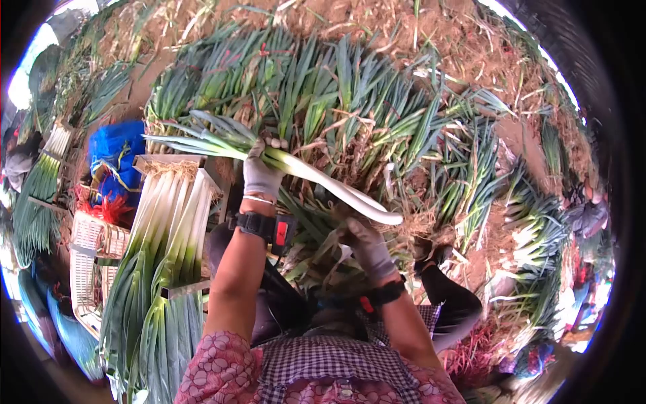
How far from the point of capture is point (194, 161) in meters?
0.53

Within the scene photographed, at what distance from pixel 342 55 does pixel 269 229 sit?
896 millimetres

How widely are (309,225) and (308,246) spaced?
0.07 metres

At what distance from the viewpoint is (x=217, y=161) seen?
78.9 cm

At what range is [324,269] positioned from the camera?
0.58m

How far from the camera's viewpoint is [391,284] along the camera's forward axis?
339 millimetres

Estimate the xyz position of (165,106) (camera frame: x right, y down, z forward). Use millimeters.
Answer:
(-654, -398, 709)

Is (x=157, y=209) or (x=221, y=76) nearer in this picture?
(x=157, y=209)

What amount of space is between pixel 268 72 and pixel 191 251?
0.79 meters

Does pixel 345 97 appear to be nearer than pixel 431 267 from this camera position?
No

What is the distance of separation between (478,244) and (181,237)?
1210mm

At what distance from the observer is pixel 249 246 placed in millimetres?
305

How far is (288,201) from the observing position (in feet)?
2.34

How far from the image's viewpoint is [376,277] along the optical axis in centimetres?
35.3

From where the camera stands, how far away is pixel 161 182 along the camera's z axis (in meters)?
0.52

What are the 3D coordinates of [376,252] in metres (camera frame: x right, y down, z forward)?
(0.119, 0.105, 0.347)

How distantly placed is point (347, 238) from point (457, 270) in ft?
2.39

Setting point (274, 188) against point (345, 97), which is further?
point (345, 97)

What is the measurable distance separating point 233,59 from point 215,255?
0.92m

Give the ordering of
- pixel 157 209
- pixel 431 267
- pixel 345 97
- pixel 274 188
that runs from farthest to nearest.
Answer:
pixel 345 97 → pixel 431 267 → pixel 157 209 → pixel 274 188

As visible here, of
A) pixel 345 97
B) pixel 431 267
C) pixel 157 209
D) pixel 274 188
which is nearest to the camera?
pixel 274 188

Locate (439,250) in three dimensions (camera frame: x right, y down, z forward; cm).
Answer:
(53.3, 23.0, 70.6)

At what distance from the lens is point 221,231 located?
1.220ft
